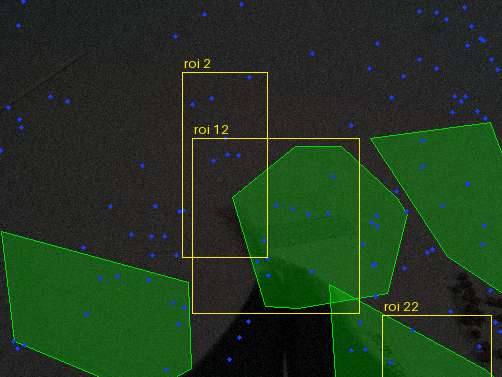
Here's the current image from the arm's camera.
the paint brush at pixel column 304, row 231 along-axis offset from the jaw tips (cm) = 26.2
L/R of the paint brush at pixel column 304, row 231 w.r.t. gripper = right
